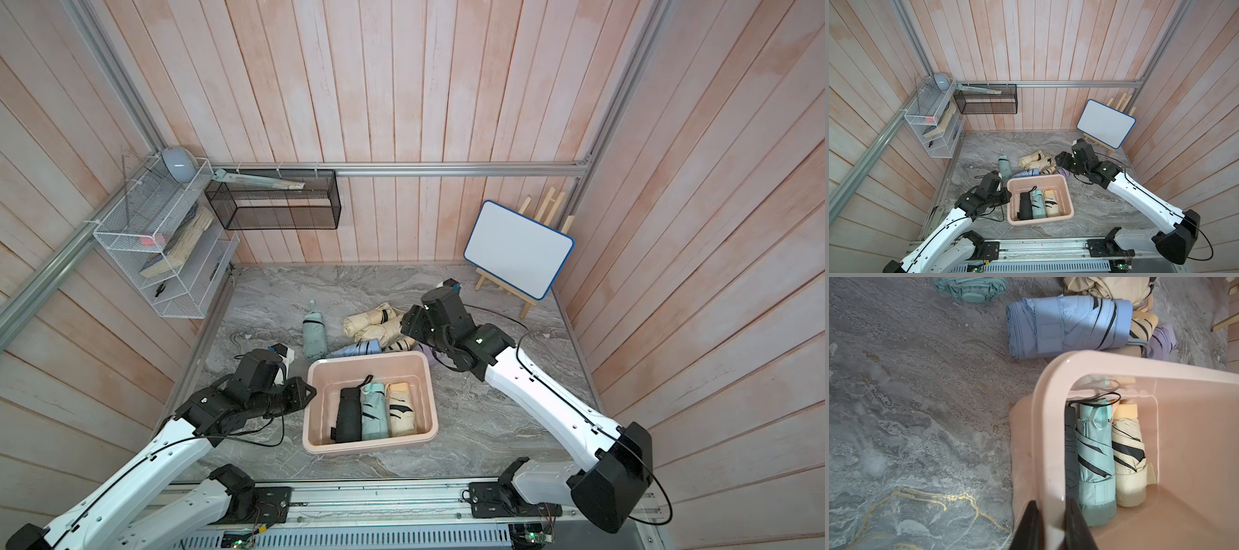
Is the pale pink plastic storage box at pixel 1155,366 less than 6 cm away from the gripper tips or not? Answer: no
